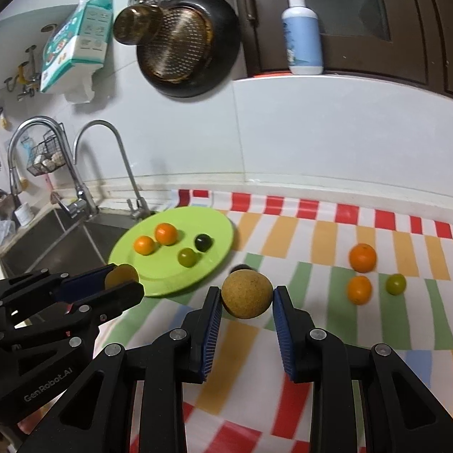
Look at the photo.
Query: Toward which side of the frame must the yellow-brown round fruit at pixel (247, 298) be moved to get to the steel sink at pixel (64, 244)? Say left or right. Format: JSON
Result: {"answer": "left"}
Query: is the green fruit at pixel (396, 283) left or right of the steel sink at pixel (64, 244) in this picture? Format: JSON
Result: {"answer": "right"}
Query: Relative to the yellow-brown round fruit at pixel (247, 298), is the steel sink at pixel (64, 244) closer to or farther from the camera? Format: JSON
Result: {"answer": "farther"}
